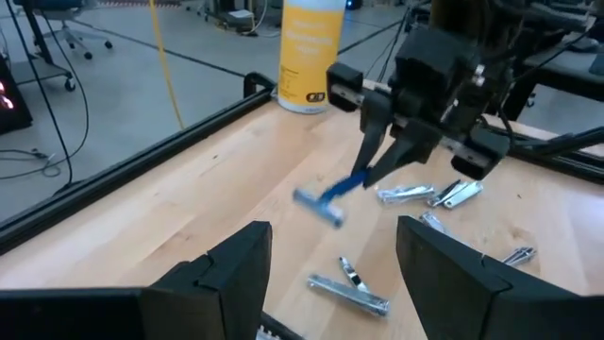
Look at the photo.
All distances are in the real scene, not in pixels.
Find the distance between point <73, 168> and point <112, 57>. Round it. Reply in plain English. Looks like 187 cm.
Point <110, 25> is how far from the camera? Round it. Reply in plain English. 386 cm, roughly.
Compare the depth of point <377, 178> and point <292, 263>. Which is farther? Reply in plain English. Probably point <292, 263>.
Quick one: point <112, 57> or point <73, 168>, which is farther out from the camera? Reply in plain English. Point <112, 57>, it's more distant.
